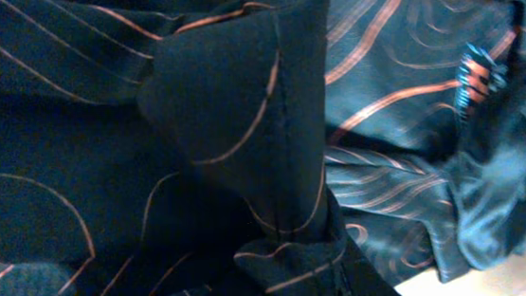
How far are you from the cloth near (179, 190)? Measure from the fingertips. Tell me briefly.
Around 0.046 meters, I'd say.
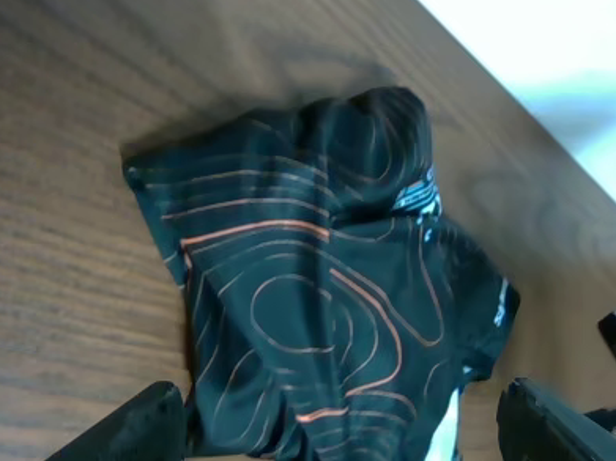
How far are you from the cloth near (350, 301)? Measure from the fingertips. Tell me briefly.
Around 0.158 meters, I'd say.
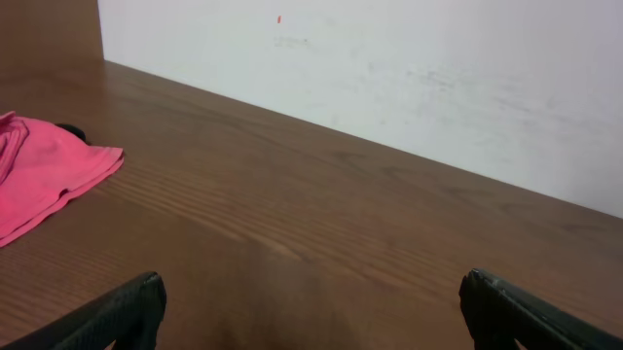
How far are you from the cloth near (53, 168)? Measure from the fingertips. Tell me briefly.
Around 0.380 meters, I'd say.
